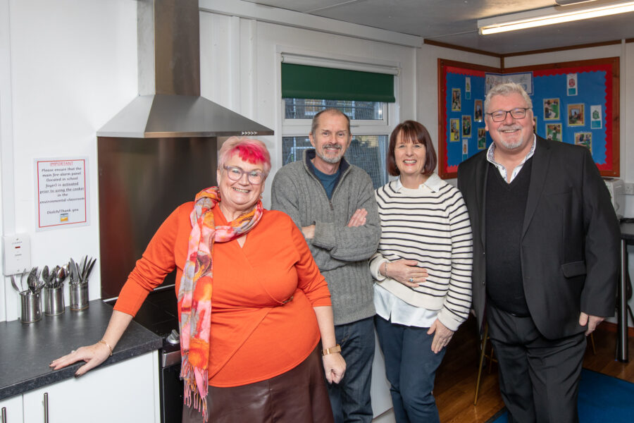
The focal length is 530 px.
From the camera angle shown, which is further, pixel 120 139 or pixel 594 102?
pixel 594 102

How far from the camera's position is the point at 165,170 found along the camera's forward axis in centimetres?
234

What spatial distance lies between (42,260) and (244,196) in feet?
3.06

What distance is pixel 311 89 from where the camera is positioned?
2.96 metres

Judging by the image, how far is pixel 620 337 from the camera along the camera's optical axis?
362 cm

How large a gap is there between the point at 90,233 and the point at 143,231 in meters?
0.22

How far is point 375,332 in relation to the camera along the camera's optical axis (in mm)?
2555

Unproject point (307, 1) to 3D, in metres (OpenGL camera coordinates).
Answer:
(-0.05, 1.00, -2.54)

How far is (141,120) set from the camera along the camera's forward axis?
190cm

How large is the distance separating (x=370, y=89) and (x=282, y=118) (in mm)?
755

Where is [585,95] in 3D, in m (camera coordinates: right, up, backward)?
(2.11, 0.91, -4.18)

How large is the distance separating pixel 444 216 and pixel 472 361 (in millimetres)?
1956

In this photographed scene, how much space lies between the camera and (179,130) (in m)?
1.84

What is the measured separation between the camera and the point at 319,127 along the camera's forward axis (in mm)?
2191

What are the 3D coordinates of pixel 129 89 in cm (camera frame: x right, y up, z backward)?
(-78, 51, -221)

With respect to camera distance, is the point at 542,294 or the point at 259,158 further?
the point at 542,294

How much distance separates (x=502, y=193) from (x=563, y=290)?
1.44 ft

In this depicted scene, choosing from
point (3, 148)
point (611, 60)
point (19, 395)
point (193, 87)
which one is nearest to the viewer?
point (19, 395)

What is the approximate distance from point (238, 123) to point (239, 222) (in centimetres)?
58

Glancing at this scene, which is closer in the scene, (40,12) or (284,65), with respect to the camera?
(40,12)

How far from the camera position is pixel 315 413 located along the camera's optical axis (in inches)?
68.9

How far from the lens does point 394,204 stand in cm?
223

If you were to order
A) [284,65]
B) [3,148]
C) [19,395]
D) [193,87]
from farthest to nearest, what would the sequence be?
[284,65] → [193,87] → [3,148] → [19,395]
